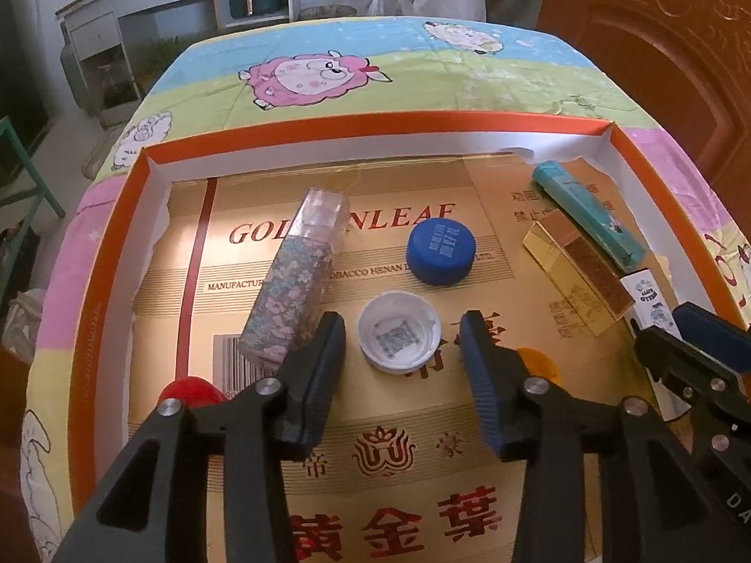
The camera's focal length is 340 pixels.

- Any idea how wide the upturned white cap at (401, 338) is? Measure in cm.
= 3.0
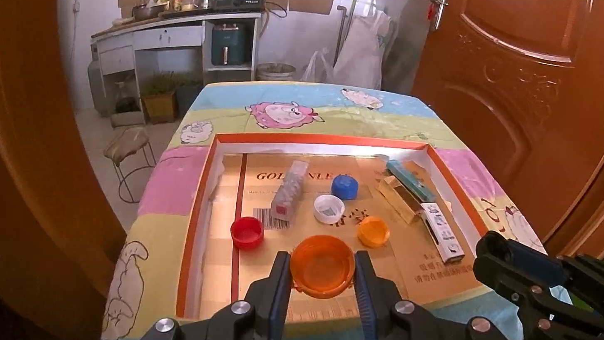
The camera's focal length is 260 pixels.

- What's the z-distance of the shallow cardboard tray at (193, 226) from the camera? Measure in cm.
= 19.8
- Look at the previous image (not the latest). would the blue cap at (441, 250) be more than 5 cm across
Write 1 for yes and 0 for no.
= 0
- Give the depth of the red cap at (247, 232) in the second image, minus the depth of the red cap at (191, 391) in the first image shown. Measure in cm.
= 13.5
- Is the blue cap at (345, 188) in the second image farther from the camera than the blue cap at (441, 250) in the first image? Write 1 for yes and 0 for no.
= 1
